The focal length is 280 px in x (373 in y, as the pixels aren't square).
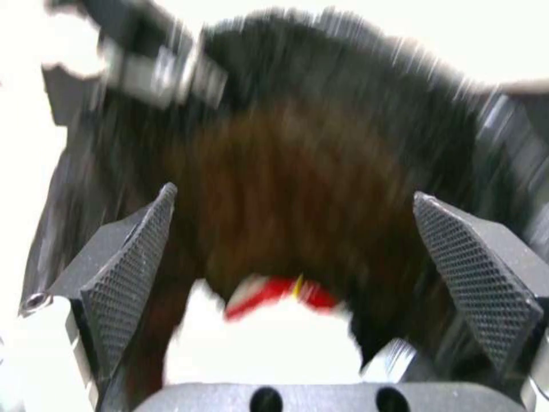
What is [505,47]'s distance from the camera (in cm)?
39.2

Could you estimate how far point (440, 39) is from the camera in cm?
40.0

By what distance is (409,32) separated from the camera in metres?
0.404

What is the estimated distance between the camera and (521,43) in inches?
15.21

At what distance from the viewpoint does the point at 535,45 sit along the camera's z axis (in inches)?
15.08
